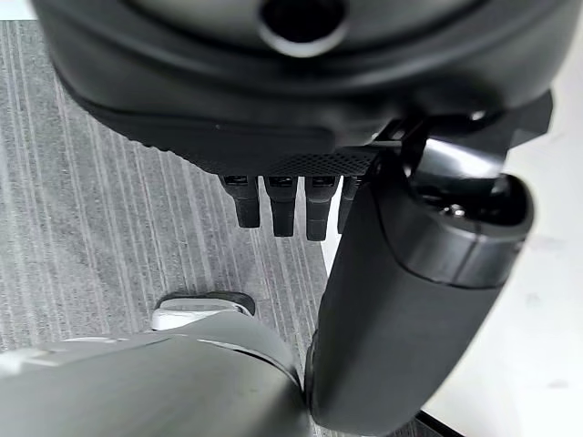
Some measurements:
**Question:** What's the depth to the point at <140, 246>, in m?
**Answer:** 0.528 m.

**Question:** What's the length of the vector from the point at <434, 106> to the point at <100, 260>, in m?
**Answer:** 0.608 m.

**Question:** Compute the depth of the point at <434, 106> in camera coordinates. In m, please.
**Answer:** 0.052 m.

